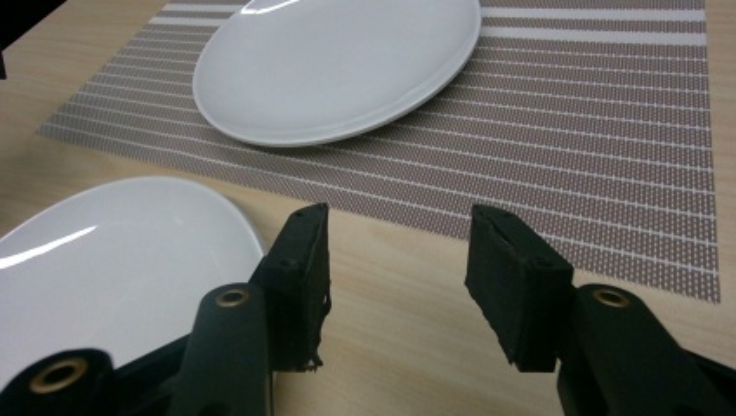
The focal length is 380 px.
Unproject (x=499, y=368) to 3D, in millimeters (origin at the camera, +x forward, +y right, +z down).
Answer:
(145, 51, 62)

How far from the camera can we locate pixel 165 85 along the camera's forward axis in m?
0.302

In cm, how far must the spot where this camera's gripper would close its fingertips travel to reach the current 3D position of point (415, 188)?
8.8

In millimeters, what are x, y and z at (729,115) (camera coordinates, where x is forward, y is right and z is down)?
(181, 174, -44)

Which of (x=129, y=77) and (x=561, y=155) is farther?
(x=129, y=77)

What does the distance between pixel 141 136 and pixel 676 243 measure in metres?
0.323

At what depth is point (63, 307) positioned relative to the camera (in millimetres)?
200

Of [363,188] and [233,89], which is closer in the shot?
[363,188]

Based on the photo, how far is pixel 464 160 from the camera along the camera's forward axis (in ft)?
0.657

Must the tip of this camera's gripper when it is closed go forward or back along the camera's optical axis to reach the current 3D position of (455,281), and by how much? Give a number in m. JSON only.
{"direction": "forward", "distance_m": 0.054}

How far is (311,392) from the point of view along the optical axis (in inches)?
6.12

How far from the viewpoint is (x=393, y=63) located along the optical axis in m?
0.252

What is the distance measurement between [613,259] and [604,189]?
35mm

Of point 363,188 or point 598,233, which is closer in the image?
point 598,233

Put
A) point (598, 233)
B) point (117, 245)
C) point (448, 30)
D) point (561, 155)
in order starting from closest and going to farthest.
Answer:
point (598, 233), point (561, 155), point (117, 245), point (448, 30)

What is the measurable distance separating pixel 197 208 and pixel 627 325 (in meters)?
0.193

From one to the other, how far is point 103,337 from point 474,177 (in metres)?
0.203

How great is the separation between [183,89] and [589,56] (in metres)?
0.285

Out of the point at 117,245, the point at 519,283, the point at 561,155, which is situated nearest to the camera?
the point at 519,283

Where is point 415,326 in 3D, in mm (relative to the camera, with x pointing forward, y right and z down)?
(160, 21, 51)

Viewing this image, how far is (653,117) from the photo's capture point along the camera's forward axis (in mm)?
189

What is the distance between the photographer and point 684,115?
0.186 m

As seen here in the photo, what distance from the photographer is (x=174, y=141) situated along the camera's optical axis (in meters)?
0.261

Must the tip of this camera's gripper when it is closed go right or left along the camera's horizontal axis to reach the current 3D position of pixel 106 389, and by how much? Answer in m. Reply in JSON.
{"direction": "left", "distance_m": 0.047}

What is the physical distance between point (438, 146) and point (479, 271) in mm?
129

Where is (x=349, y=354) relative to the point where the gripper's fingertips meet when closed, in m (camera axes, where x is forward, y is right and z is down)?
(0.048, -0.016, 0.056)

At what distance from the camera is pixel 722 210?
0.158m
